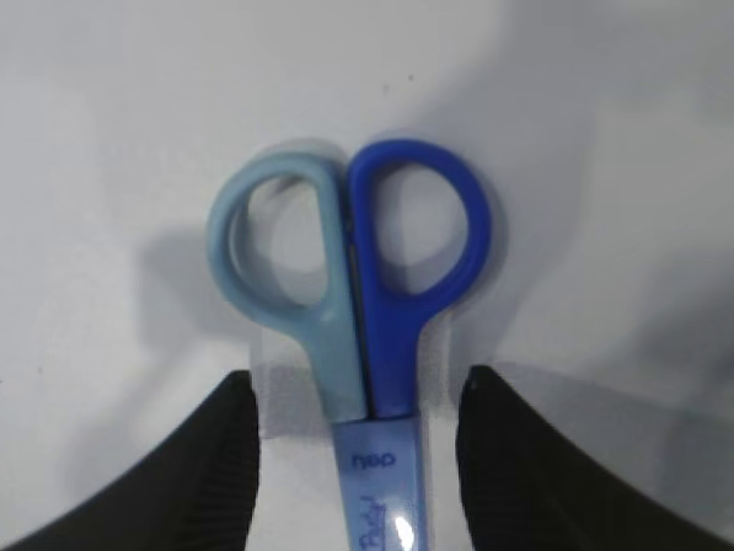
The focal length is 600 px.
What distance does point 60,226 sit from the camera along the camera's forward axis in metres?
0.119

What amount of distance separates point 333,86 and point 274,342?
0.052 meters

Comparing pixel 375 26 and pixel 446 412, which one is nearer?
pixel 375 26

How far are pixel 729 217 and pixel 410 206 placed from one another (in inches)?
2.41

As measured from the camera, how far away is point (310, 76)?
0.110 metres

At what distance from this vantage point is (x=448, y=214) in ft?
0.385

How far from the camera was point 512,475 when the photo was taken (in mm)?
88

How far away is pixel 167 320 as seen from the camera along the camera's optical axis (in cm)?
12.4

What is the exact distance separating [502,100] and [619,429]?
73mm

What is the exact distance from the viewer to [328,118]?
112 millimetres

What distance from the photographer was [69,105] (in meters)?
0.112

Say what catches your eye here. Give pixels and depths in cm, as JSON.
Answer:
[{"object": "scissors", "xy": [378, 357], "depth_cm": 11.9}]

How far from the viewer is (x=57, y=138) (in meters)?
0.114

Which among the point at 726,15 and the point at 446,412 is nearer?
the point at 726,15

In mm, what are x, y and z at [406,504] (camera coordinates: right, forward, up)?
(8, 127, -47)

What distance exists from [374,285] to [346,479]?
4.2 cm

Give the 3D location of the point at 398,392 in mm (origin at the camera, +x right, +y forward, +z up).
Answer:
(6, 121, -23)
